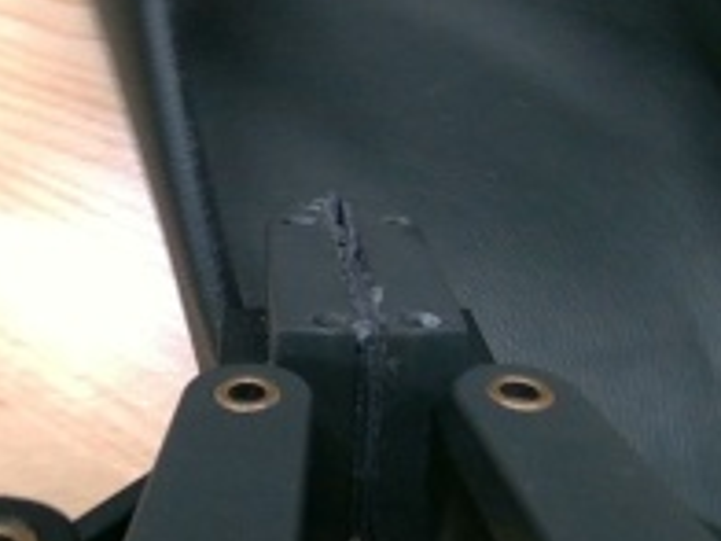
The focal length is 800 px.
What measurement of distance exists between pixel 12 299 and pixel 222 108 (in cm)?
5.8

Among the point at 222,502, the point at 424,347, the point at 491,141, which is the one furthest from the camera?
the point at 491,141

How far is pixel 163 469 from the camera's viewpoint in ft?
0.204

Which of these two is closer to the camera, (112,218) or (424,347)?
(424,347)

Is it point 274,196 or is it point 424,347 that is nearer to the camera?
point 424,347

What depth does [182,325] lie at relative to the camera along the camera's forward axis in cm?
14.8

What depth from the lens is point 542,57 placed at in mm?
164

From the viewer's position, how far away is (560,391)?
76 mm

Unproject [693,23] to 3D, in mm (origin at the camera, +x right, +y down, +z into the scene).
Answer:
(64, -48, 160)

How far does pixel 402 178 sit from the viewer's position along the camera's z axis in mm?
157

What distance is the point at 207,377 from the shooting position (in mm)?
75

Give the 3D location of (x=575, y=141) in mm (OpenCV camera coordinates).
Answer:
(40, -24, 154)

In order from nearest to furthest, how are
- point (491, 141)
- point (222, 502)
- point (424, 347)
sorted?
point (222, 502), point (424, 347), point (491, 141)

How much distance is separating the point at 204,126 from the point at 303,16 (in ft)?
0.107

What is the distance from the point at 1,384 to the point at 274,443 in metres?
0.100

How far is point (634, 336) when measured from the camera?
13.1 centimetres

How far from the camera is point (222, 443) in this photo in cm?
6.6

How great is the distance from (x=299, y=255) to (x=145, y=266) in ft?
0.212

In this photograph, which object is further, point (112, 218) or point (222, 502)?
point (112, 218)

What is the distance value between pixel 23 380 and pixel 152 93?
0.063 m

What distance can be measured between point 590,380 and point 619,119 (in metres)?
0.054

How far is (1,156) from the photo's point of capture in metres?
0.162

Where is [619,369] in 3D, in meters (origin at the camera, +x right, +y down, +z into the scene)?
(0.039, 0.015, 0.128)
